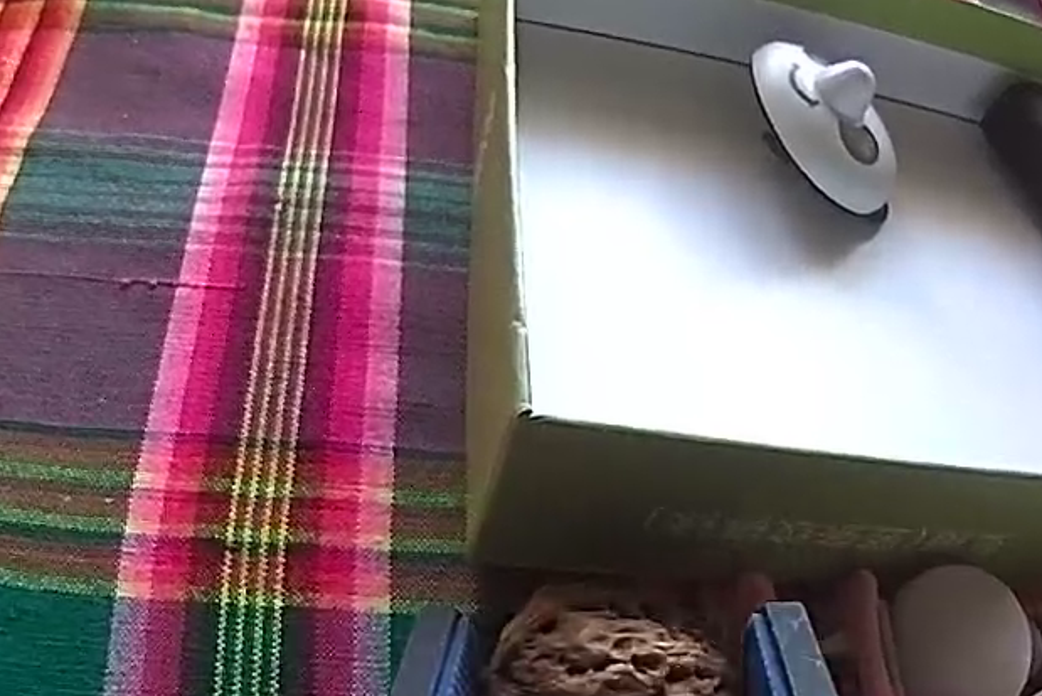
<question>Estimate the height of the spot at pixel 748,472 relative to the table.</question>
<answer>It's 33 mm up.</answer>
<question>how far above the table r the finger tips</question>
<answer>The drop is 16 mm.</answer>
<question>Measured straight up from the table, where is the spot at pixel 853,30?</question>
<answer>It's 21 mm up.</answer>
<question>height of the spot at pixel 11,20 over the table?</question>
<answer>Its height is 0 mm.</answer>
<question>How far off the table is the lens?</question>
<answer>It's 134 mm up.</answer>
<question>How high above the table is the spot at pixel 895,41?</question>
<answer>Its height is 21 mm.</answer>
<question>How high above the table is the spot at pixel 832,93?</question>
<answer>It's 25 mm up.</answer>
